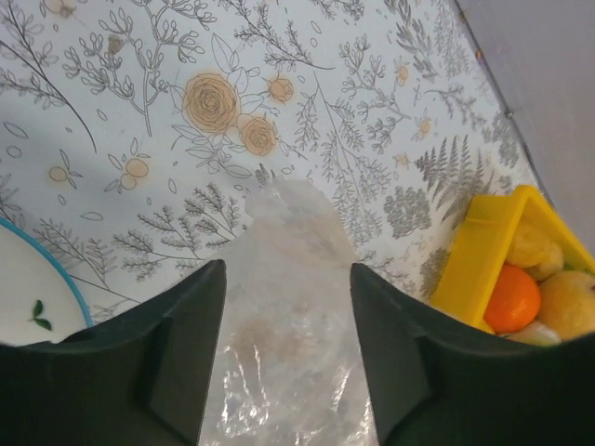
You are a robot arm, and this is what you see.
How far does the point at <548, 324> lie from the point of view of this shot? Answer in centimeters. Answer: 39.8 cm
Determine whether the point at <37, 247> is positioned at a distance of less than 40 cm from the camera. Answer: yep
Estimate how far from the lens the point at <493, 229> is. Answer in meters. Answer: 0.376 m
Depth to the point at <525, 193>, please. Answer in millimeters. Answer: 364 mm
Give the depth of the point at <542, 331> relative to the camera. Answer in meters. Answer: 0.385 m
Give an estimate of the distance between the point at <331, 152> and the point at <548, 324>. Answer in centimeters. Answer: 31.8 cm
